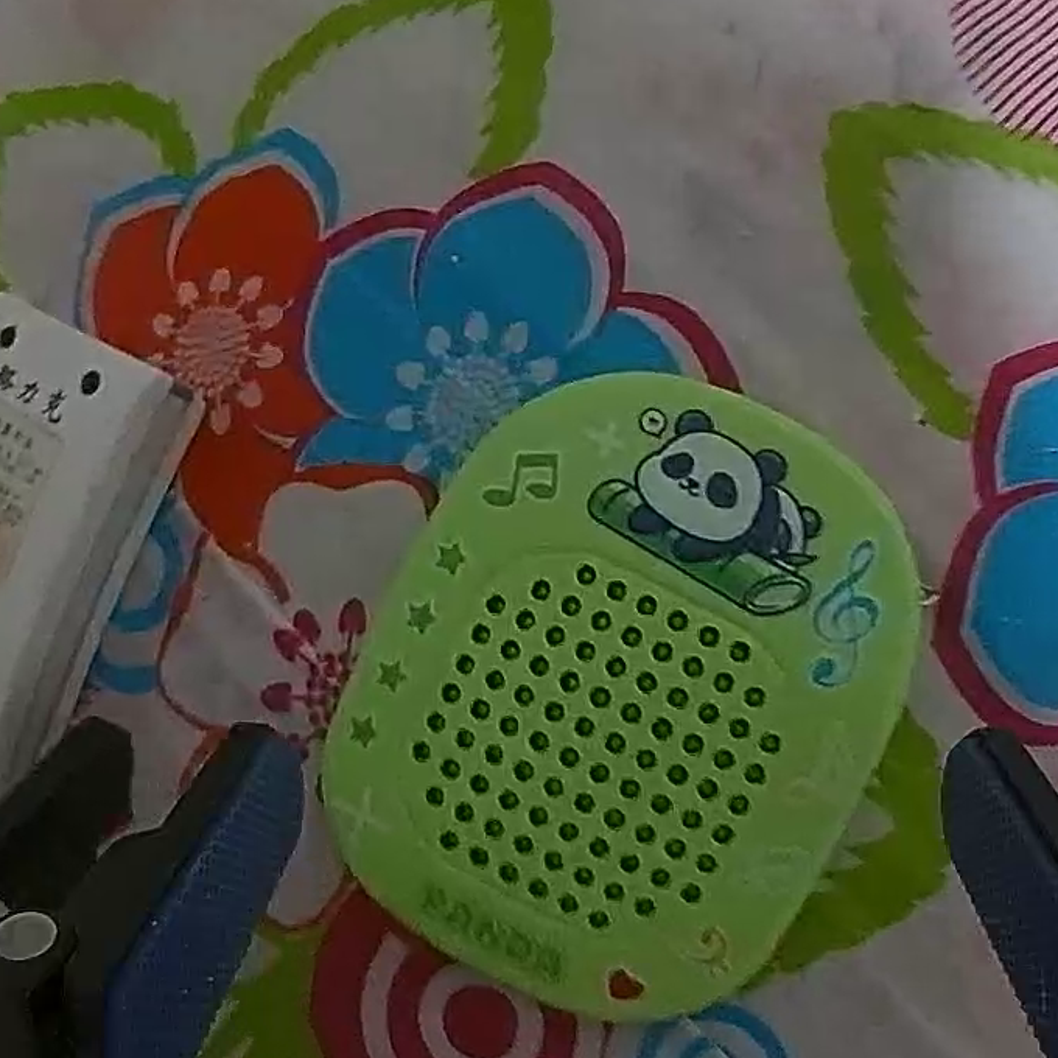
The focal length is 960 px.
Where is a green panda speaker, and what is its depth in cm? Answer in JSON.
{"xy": [627, 665], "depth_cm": 13.2}
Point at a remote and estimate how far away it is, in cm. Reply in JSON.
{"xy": [7, 493], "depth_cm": 13.2}
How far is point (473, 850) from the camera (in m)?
0.130
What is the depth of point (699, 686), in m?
0.130
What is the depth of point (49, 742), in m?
0.138
